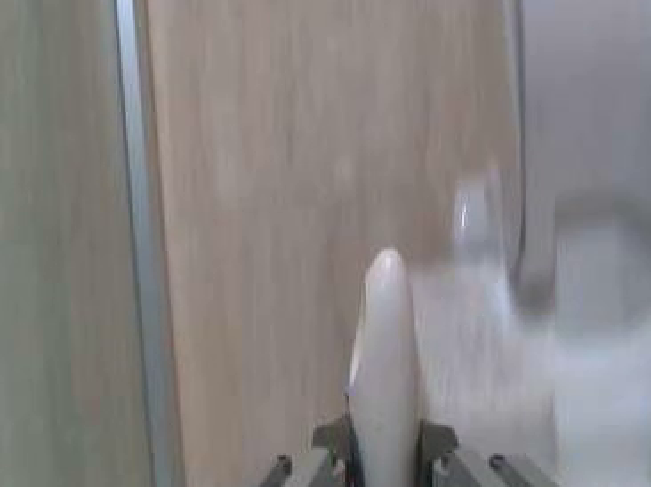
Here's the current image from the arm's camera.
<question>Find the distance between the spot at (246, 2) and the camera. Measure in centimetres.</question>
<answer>Estimated at 78.1 centimetres.</answer>
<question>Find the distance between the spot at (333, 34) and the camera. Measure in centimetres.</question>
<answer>Estimated at 77.5 centimetres.</answer>
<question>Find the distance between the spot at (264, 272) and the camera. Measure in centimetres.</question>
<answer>Estimated at 74.7 centimetres.</answer>
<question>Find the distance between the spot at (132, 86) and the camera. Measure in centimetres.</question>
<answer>Estimated at 72.1 centimetres.</answer>
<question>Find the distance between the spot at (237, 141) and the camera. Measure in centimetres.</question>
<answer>Estimated at 76.5 centimetres.</answer>
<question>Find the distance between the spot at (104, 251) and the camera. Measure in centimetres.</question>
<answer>Estimated at 66.7 centimetres.</answer>
